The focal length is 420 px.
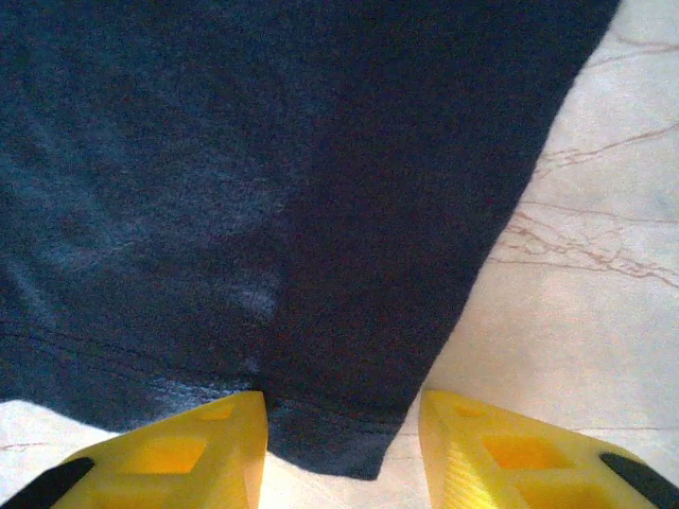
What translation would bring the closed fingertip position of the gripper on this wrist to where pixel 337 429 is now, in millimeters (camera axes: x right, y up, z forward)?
(-1, -4, 1)

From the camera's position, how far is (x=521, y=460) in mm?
71

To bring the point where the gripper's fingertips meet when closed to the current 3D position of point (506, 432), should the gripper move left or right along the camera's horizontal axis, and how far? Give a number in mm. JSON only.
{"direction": "right", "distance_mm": 28}

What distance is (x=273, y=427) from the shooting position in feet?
0.314

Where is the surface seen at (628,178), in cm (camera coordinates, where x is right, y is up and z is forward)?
(4.5, 1.2, 6.3)

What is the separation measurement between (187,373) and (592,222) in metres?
0.086

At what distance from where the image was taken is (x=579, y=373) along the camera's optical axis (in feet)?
0.267

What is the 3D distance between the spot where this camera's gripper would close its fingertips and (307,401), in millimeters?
8

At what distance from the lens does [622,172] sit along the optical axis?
0.204 ft

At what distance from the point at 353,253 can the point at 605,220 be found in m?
0.041

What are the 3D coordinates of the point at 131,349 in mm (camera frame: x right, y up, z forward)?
(-46, -21, 94)

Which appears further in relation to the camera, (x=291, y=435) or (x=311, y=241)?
(x=291, y=435)

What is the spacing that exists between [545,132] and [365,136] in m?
0.026

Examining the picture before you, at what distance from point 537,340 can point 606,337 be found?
1.2cm

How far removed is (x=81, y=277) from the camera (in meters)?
0.085

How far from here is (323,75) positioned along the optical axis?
0.062 metres

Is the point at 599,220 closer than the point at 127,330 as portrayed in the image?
Yes

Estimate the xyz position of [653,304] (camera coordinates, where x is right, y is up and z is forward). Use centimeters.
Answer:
(5.6, -0.9, 7.2)

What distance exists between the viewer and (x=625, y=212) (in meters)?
0.065

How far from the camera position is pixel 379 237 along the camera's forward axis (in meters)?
0.072

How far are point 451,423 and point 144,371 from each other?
6.8cm

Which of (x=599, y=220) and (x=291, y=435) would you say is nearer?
(x=599, y=220)

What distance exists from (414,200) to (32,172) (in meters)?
0.069

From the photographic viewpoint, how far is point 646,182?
63 millimetres
